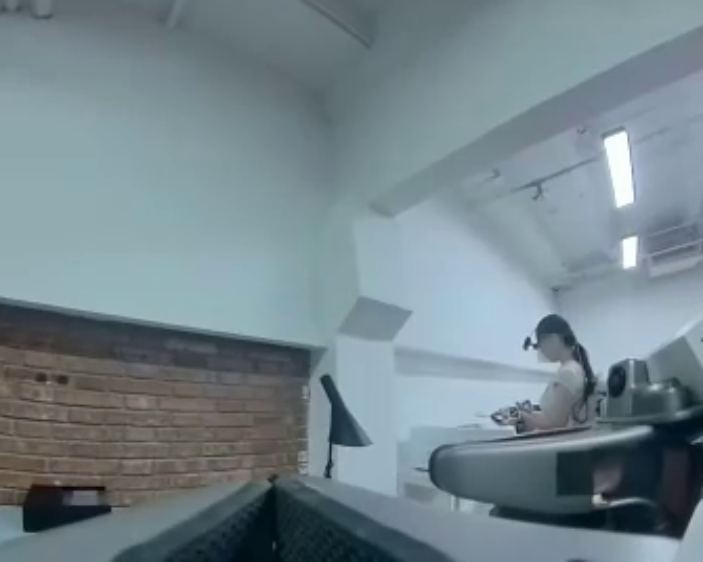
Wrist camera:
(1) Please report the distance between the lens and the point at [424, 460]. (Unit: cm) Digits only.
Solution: 165.9
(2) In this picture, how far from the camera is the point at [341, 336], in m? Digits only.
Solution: 1.440
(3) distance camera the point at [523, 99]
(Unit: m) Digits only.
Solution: 1.118
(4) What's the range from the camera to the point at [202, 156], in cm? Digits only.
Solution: 124.4
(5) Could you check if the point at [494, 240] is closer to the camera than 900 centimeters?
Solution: yes
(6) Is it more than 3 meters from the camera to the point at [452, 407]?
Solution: no
